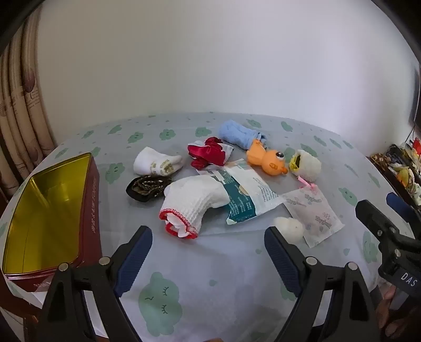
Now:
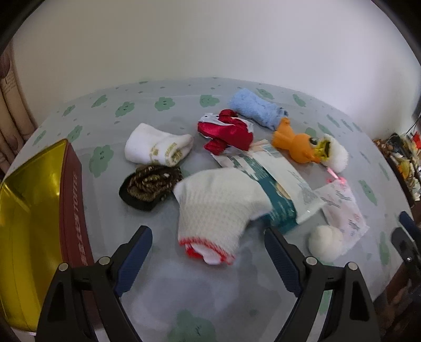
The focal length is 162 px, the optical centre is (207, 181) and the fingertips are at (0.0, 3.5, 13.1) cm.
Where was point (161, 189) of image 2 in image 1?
[154, 188]
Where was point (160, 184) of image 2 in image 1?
[154, 186]
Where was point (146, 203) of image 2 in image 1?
[144, 196]
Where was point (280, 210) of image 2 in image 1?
[238, 203]
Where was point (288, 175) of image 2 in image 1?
[252, 180]
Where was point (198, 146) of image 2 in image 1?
[187, 164]
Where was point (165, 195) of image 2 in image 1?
[157, 193]
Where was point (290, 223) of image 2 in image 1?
[250, 214]
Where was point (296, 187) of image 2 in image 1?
[256, 189]
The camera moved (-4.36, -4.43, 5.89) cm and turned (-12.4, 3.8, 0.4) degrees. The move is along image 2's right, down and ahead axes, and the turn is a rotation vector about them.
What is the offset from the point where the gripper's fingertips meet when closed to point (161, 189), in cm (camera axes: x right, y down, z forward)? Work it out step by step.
In image 1: (154, 188)
Lens distortion: small
Without the rotation = (154, 188) rotated by (12.4, -3.8, -0.4) degrees = (141, 153)
Shift in y = 153 - 189 = -36 px
Pixels from centre = 153 - 181 = -28 px
Depth = (focal length * move down - pixels from centre * move ahead) / shift = (162 * (-4.43) - (-28) * 5.89) / (-36) = (-717.66 - (-164.92)) / (-36) = -552.74 / (-36) = 15.4 cm
Right of the camera = (x - centre x) * depth / focal length = (161 - 207) * 15.4 / 162 = -4.4 cm
Down from the camera = (y - centre y) * depth / focal length = (189 - 181) * 15.4 / 162 = 0.8 cm
From the fingertips = (right, down, depth) - fingertips = (-4.4, 0.8, 15.4) - (0.0, 3.5, 13.1) = (-4.4, -2.7, 2.3) cm
If I closed now, would that point be between the fingertips? no
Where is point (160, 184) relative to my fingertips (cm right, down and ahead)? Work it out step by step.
In image 1: (154, 186)
Lens distortion: small
Without the rotation = (154, 186) rotated by (12.4, -3.8, -0.4) degrees = (141, 151)
Shift in y = 151 - 184 = -33 px
Pixels from centre = 151 - 181 = -30 px
Depth = (focal length * move down - pixels from centre * move ahead) / shift = (162 * (-4.43) - (-30) * 5.89) / (-33) = (-717.66 - (-176.7)) / (-33) = -540.96 / (-33) = 16.4 cm
Right of the camera = (x - centre x) * depth / focal length = (160 - 207) * 16.4 / 162 = -4.8 cm
Down from the camera = (y - centre y) * depth / focal length = (184 - 181) * 16.4 / 162 = 0.3 cm
From the fingertips = (right, down, depth) - fingertips = (-4.8, 0.3, 16.4) - (0.0, 3.5, 13.1) = (-4.8, -3.2, 3.3) cm
If I closed now, would that point be between the fingertips? no
